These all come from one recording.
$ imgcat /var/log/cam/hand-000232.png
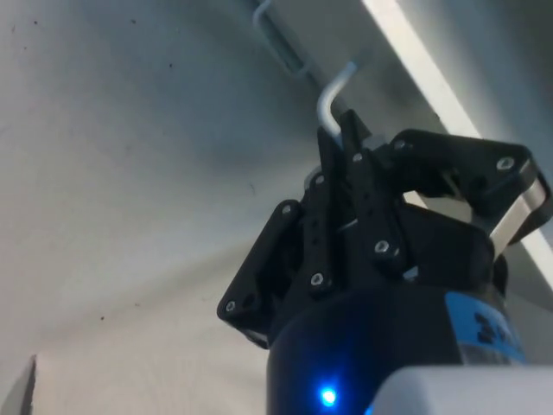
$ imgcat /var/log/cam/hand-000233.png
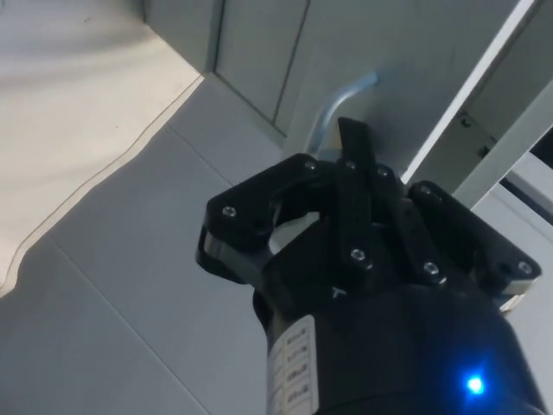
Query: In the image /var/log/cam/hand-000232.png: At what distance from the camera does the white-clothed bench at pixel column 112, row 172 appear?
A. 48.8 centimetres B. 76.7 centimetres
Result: A. 48.8 centimetres
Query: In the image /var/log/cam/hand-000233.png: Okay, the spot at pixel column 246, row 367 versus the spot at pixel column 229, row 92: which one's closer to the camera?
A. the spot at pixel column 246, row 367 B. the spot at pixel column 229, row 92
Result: B. the spot at pixel column 229, row 92
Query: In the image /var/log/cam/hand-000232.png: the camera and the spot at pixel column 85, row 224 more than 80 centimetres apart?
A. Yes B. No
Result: B. No
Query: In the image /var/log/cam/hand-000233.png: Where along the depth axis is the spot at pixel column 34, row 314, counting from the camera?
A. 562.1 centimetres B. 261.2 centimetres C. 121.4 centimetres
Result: C. 121.4 centimetres
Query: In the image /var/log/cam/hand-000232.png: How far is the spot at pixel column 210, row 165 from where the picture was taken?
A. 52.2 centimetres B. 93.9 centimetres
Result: A. 52.2 centimetres
